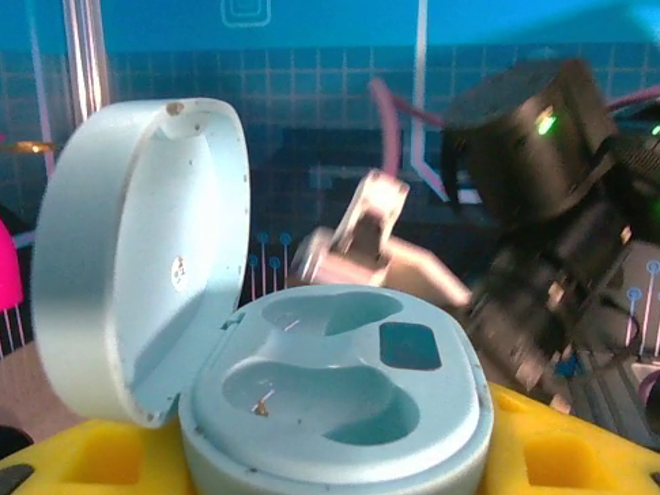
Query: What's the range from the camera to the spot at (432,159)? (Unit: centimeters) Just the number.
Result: 70.8
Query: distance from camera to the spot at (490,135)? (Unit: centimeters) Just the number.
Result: 23.3
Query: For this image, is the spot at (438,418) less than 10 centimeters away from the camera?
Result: yes
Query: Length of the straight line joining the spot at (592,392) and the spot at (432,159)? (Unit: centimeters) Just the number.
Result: 34.5
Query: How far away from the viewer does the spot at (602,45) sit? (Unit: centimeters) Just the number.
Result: 62.0
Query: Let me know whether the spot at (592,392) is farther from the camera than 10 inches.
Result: yes
